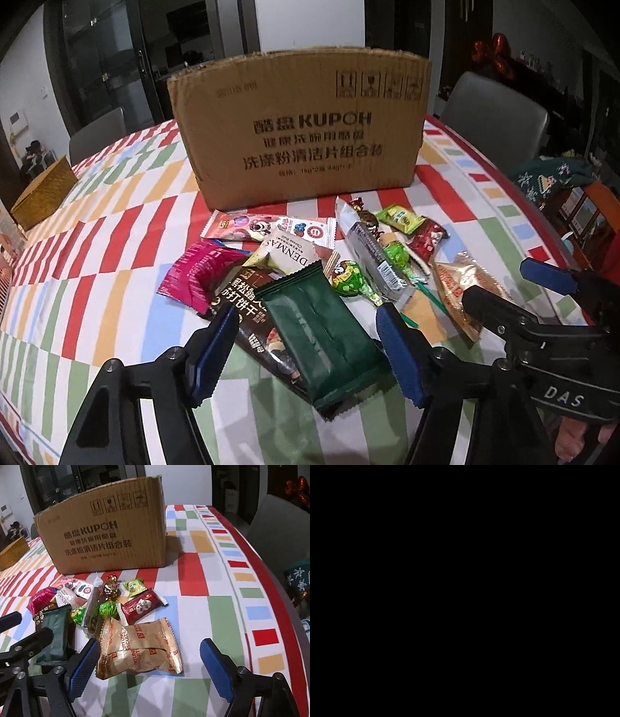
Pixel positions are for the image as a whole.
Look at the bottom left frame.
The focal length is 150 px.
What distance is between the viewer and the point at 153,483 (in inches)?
5.93

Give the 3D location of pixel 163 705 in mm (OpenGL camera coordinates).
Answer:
(8, -108, -109)

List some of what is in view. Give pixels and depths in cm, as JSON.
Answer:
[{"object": "tall cardboard box", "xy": [105, 534], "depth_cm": 20.8}, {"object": "red packet", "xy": [141, 608], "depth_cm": 17.8}, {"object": "gold fortune-biscuit packet", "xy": [141, 646], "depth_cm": 11.9}]

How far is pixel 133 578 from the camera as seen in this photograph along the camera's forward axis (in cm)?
24.4

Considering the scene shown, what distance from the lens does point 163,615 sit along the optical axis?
18.4 centimetres

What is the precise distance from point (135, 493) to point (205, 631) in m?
0.194

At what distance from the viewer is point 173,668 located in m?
0.125

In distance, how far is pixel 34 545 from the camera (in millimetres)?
593

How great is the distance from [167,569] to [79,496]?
0.611 ft

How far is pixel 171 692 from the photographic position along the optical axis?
0.386ft

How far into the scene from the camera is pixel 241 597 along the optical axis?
0.188 metres

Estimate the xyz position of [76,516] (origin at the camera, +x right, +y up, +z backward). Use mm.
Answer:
(-120, 117, -182)

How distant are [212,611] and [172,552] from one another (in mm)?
156

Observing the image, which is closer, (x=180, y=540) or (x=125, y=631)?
(x=125, y=631)

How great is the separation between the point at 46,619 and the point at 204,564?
0.895ft

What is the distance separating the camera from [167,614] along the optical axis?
185mm

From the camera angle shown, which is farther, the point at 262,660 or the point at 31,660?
the point at 31,660

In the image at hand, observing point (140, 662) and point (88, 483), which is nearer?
point (140, 662)
